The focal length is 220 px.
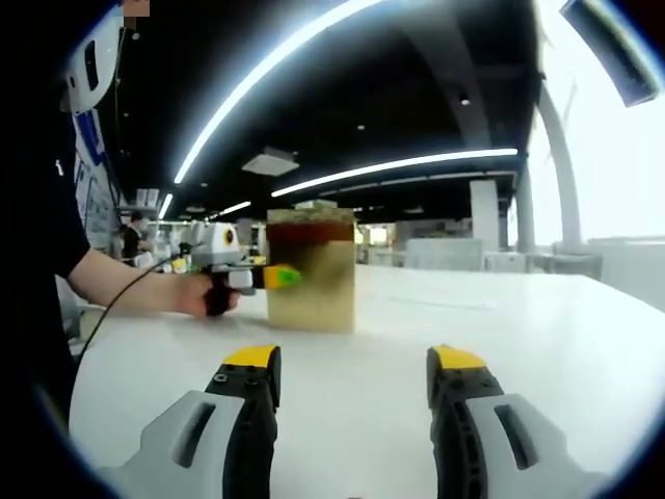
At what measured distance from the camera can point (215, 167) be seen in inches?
156.96

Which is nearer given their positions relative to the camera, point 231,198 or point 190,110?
point 190,110

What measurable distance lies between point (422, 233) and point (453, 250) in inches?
161.72

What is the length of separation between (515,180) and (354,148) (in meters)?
4.13

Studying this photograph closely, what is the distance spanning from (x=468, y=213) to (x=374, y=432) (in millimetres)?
5650

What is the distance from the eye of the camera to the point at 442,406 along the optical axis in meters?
0.06

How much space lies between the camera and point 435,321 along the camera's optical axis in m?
0.33

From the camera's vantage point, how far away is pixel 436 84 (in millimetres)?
1929

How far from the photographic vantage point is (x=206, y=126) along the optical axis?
2.25 m

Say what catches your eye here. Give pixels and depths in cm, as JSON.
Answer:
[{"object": "light mask box", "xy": [310, 268], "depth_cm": 29.6}]

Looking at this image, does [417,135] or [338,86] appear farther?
[417,135]

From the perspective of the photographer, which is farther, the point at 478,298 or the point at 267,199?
the point at 267,199

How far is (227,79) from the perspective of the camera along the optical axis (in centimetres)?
170.0

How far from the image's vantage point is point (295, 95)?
7.361 feet

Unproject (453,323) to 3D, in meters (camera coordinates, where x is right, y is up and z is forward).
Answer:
(0.166, -0.116, 0.308)

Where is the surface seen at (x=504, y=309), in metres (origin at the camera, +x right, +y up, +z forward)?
(0.306, -0.116, 0.344)

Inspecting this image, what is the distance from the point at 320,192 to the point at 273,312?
5176 mm

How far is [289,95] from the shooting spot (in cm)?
223.5
